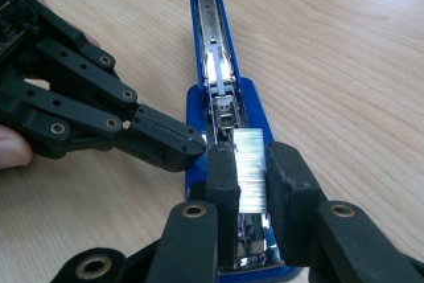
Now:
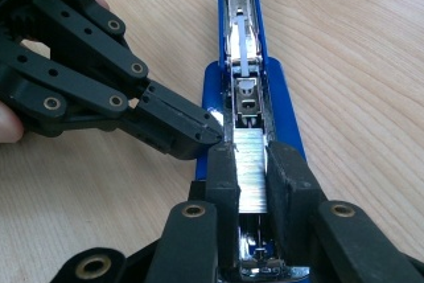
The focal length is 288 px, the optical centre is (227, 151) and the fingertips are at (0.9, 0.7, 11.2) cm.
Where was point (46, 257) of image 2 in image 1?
[52, 272]
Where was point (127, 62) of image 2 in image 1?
[119, 90]
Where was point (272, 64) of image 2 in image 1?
[245, 83]
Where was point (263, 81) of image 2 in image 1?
[238, 98]
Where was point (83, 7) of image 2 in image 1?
[78, 47]
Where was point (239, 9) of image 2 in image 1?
[213, 39]
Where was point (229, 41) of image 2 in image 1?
[205, 66]
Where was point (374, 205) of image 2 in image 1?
[345, 197]
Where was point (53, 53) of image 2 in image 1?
[53, 87]
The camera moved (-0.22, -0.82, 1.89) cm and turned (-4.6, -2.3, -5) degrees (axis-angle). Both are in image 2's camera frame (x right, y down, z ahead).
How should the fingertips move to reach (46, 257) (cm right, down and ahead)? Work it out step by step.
In image 1: (52, 272)
Lens distortion: small
With the camera's turn undone = (52, 272) rotated by (4.6, 2.3, 5) degrees = (64, 229)
Disparity in y = 229 − 257 = -28 px
Pixels from centre = 229 − 151 = 78 px
Depth = (focal length × move down − pixels from centre × move ahead) / disparity = (288 × (-0.82) − 78 × 1.89) / (-28) = (-236.16 − 147.42) / (-28) = -383.58 / (-28) = 13.7 cm
Right of the camera = (x − centre x) × depth / focal length = (46 − 227) × 13.7 / 288 = -8.6 cm
Down from the camera = (y − centre y) × depth / focal length = (257 − 151) × 13.7 / 288 = 5.0 cm
Offset = (right, down, depth) − fingertips = (-8.6, 5.0, 13.7) − (0.9, 0.7, 11.2) = (-9.5, 4.3, 2.5) cm
Would closing now pinch that exact spot? no
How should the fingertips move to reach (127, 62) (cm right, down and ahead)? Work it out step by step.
In image 1: (119, 90)
Lens distortion: small, but the shift is too small to rely on once the turn is undone
Depth by eye ≈ 12.1 cm
Right of the camera = (x − centre x) × depth / focal length = (127 − 227) × 12.1 / 288 = -4.2 cm
Down from the camera = (y − centre y) × depth / focal length = (62 − 151) × 12.1 / 288 = -3.7 cm
Offset = (right, down, depth) − fingertips = (-4.2, -3.7, 12.1) − (0.9, 0.7, 11.2) = (-5.1, -4.4, 0.9) cm
Would closing now pinch that exact spot? no
